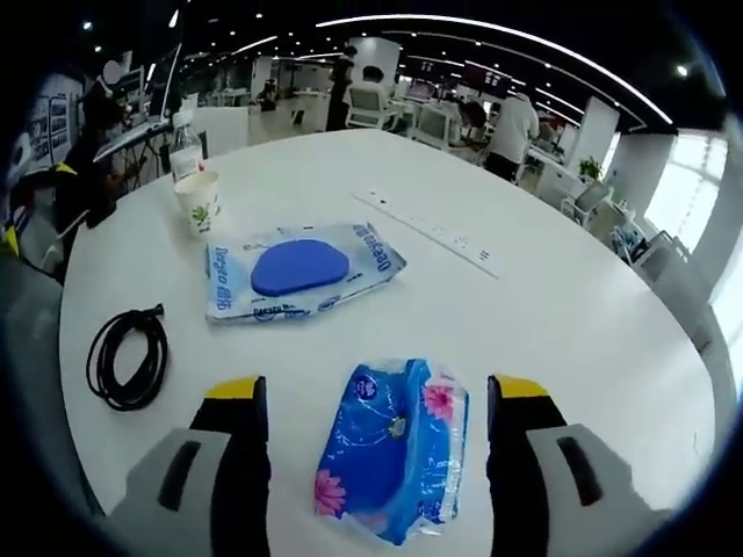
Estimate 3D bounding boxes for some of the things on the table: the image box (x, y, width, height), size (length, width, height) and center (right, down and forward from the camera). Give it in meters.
- white wet wipes pack: [207, 223, 199, 100]; [0.211, 0.134, 0.023]; [-0.082, -0.016, 0.267] m

